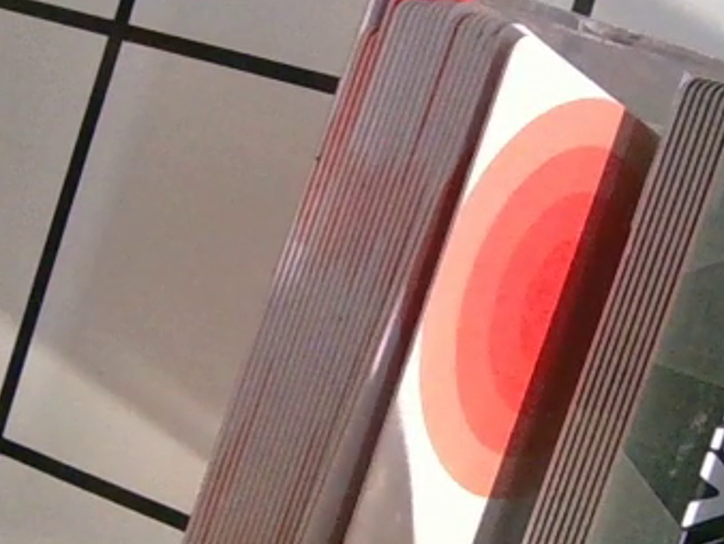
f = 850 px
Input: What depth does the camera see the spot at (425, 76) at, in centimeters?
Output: About 9.5 cm.
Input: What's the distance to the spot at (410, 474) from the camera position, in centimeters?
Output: 9.8 cm or so.
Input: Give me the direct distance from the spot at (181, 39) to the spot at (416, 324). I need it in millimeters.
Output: They're about 123 mm apart.
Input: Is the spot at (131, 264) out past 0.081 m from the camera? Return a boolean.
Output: true
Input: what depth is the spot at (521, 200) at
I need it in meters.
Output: 0.099 m or so.
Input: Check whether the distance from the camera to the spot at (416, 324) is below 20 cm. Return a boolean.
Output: true
